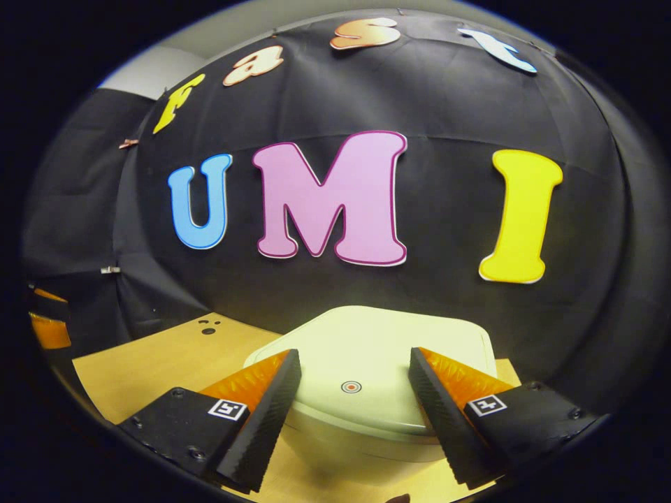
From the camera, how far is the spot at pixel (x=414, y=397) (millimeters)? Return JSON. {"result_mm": 107}
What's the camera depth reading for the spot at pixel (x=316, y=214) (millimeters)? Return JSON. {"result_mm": 468}
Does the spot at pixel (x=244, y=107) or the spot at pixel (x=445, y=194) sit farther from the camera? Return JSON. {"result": "spot at pixel (x=244, y=107)"}
